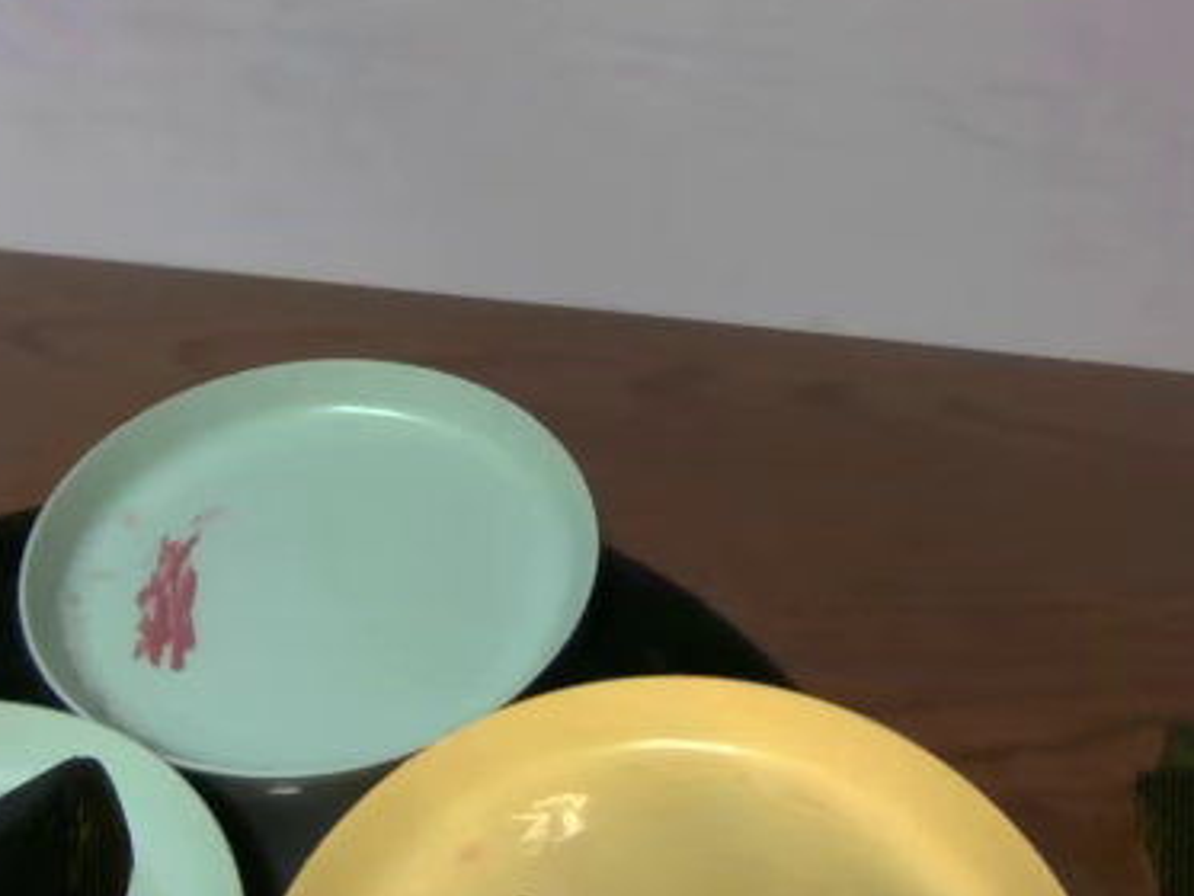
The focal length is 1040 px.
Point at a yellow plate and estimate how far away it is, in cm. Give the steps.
Pixel: (673, 852)
Edges: (315, 852), (1035, 852)
Apparent size = 1035 - 315 = 720 px
Real size ≈ 17.6 cm
Depth = focal length * real size / apparent size = 1040 * 17.6 / 720 = 25.4 cm
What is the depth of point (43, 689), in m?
0.316
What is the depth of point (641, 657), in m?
0.340
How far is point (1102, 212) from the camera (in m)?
0.583
